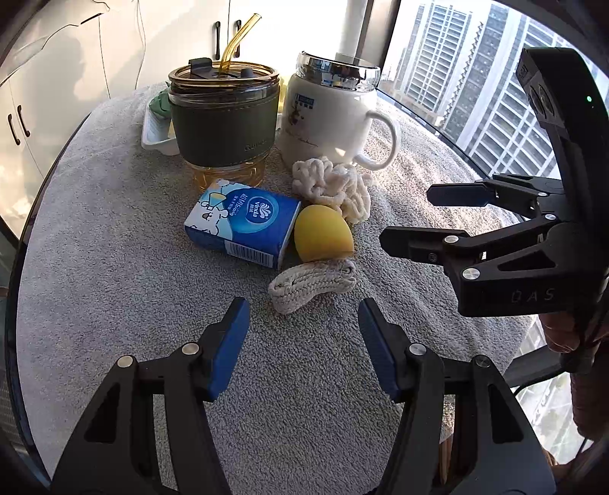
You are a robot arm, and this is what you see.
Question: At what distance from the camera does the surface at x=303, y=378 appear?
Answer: 0.128 metres.

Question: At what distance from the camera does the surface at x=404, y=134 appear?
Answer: 0.341 metres.

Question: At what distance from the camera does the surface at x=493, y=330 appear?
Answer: 0.156 metres.

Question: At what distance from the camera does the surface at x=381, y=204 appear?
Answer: 0.223 metres.

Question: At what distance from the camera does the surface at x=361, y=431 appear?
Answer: 0.109 metres.

